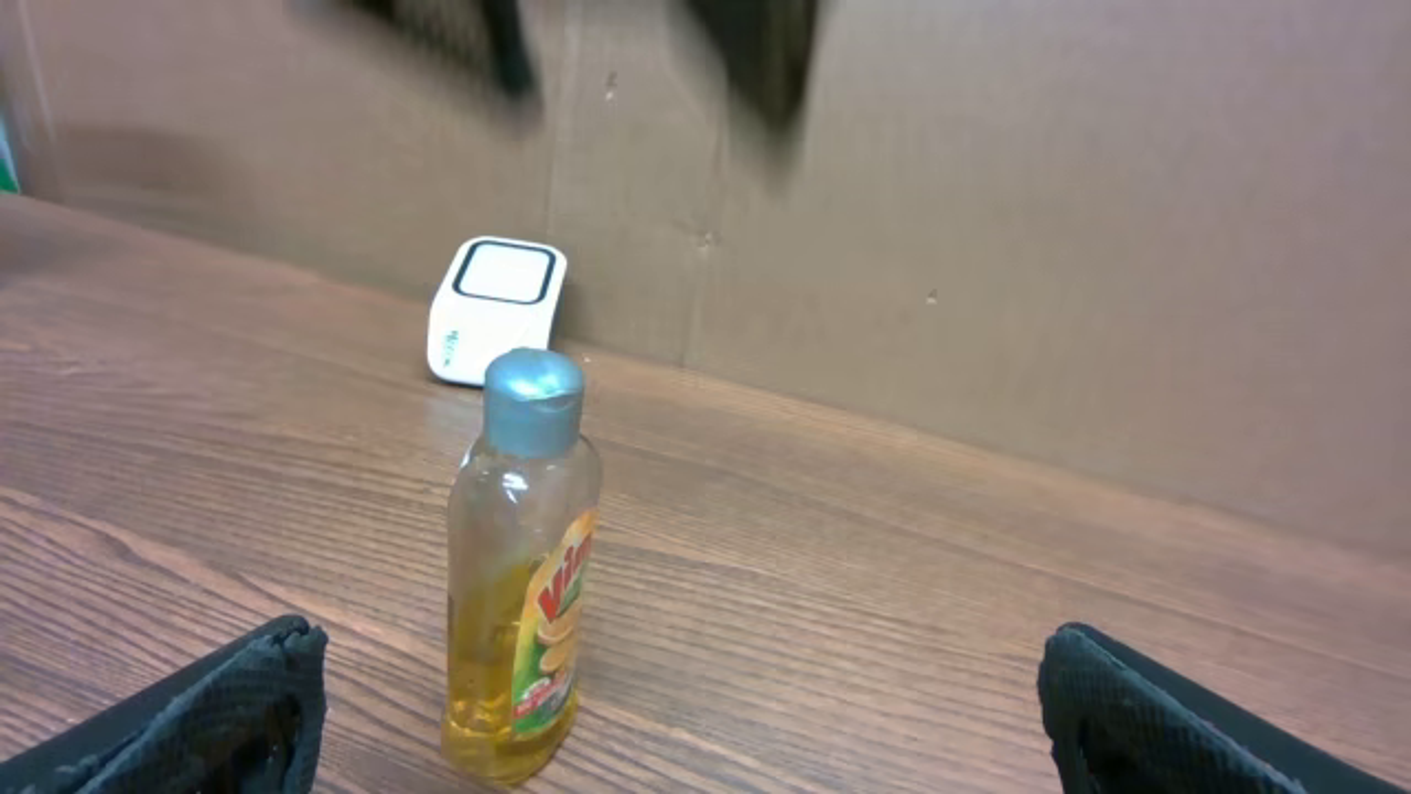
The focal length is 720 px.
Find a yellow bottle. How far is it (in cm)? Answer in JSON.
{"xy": [532, 470], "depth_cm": 22.3}
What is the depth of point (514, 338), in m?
0.539
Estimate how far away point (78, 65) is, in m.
0.734
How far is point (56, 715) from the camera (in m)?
0.266
